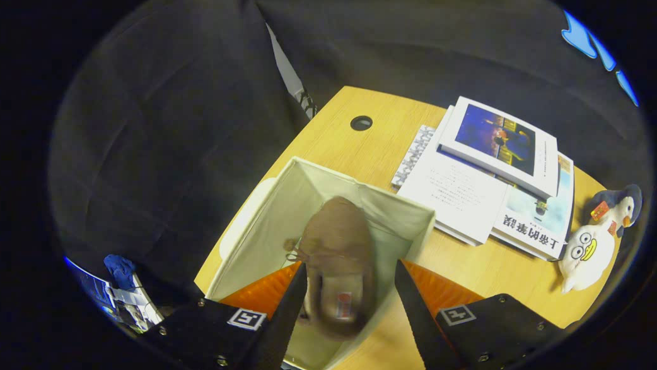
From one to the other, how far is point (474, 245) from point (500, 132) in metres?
0.23

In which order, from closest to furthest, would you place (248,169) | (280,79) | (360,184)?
(360,184), (280,79), (248,169)

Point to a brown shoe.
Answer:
(338, 263)

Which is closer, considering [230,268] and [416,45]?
[230,268]

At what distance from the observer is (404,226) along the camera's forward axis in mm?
266

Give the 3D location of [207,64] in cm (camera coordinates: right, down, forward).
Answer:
(-41.3, -44.5, 47.7)

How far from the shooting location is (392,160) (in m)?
0.42

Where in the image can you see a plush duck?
[596, 238]

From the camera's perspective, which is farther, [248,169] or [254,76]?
[248,169]

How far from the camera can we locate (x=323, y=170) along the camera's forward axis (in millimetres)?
246

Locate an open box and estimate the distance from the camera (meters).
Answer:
[268, 232], 0.275 meters

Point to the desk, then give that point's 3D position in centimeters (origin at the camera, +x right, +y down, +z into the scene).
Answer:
(344, 150), at (3.7, -9.2, 47.6)

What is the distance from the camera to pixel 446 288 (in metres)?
0.09

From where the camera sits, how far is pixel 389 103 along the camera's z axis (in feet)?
1.72

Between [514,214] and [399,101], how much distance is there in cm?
45.2

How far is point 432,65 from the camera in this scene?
407 millimetres

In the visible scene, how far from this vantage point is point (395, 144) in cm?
44.4

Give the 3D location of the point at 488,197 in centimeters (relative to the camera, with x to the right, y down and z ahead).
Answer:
(24.3, 2.4, 24.8)

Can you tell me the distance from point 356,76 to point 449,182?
508mm

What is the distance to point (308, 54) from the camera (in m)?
0.60

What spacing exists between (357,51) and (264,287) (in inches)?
26.04
